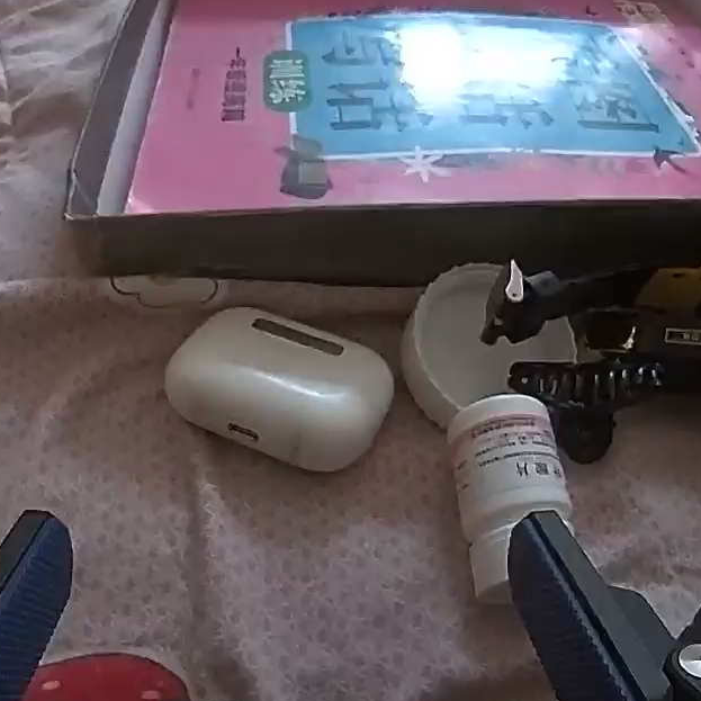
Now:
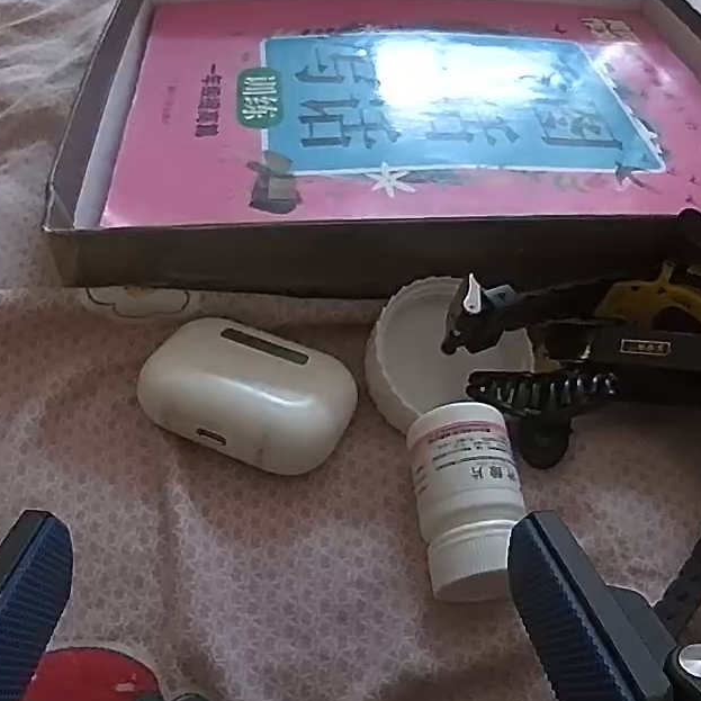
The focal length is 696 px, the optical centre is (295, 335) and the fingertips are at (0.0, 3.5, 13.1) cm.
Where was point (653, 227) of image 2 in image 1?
[696, 212]
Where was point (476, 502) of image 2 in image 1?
[521, 500]
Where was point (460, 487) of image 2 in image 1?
[504, 485]
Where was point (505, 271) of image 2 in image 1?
[547, 257]
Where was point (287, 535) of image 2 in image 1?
[322, 535]
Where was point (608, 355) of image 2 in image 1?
[651, 344]
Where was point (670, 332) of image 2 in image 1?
out of view
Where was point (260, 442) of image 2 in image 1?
[294, 438]
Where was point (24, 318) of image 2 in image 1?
[44, 310]
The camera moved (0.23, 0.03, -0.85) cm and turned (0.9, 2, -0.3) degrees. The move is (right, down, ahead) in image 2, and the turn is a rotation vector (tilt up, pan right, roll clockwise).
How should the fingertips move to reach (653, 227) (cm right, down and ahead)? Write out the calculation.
Match in image 1: (696, 212)
Lens distortion: too large to triangulate
Estimated depth ≈ 19.6 cm
Right of the camera ≈ 11.2 cm
Down from the camera ≈ -3.4 cm
From the fingertips = (right, down, depth) − fingertips = (11.2, -3.4, 19.6) − (0.0, 3.5, 13.1) = (11.2, -6.9, 6.5) cm
Would closing now pinch that exact spot? no
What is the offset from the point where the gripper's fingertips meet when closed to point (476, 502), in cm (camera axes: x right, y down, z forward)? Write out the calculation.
Match in image 1: (521, 500)
Lens distortion: too large to triangulate
Estimated depth ≈ 15.7 cm
Right of the camera ≈ 4.3 cm
Down from the camera ≈ 3.9 cm
From the fingertips = (right, down, depth) − fingertips = (4.3, 3.9, 15.7) − (0.0, 3.5, 13.1) = (4.3, 0.4, 2.6) cm
Would closing now pinch that exact spot? no
